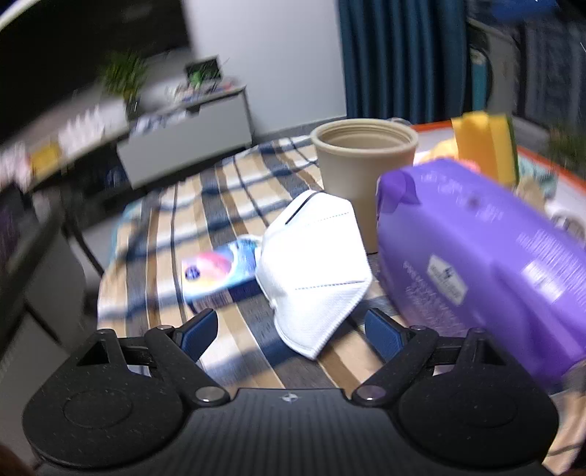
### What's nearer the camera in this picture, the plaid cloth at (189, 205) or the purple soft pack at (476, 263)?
The purple soft pack.

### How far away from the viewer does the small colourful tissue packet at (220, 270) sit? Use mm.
Approx. 218 millimetres.

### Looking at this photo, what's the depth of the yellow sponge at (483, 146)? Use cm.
Approx. 20.7 centimetres.

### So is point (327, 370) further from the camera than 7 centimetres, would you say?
Yes.

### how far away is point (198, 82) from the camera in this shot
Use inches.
Approx. 48.2 inches.

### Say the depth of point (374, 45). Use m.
Approx. 1.150 metres.

